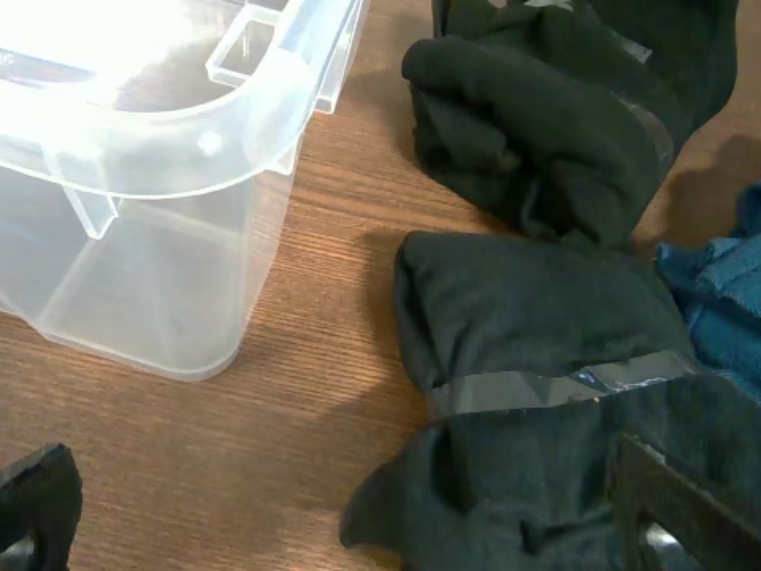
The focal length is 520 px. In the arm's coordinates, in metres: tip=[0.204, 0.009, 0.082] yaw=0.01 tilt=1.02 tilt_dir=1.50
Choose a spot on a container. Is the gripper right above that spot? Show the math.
Container: pixel (61, 135)
Where the gripper would land: (284, 539)
Gap right in the picture ≈ -0.054 m
Gap up in the picture ≈ 0.055 m
Picture right, in the arm's axes = (cos(yaw), sin(yaw)) = (cos(0.01), sin(0.01)) = (1.000, 0.010)
Picture up, in the arm's axes = (-sin(yaw), cos(yaw)) = (-0.010, 1.000)
Move = gap right × picture right + gap up × picture up = -0.054 × (1.000, 0.010) + 0.055 × (-0.010, 1.000) = (-0.055, 0.054) m
New position = tip + move = (0.204, 0.009) + (-0.055, 0.054) = (0.149, 0.063) m
Length of the move = √((-0.055)² + 0.054²) = 0.077 m
Lined up (within 0.02 m)? 0.077 ≥ 0.02, so no
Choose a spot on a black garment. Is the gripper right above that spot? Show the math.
Black garment: pixel (557, 121)
Where the gripper would land: (284, 539)
Gap right in the picture ≈ 0.104 m
Gap up in the picture ≈ 0.154 m
Picture right, in the arm's axes = (cos(yaw), sin(yaw)) = (cos(0.01), sin(0.01)) = (1.000, 0.010)
Picture up, in the arm's axes = (-sin(yaw), cos(yaw)) = (-0.010, 1.000)
Move = gap right × picture right + gap up × picture up = 0.104 × (1.000, 0.010) + 0.154 × (-0.010, 1.000) = (0.102, 0.155) m
New position = tip + move = (0.204, 0.009) + (0.102, 0.155) = (0.306, 0.164) m
Length of the move = √(0.102² + 0.155²) = 0.186 m
Lined up (within 0.02 m)? 0.186 ≥ 0.02, so no
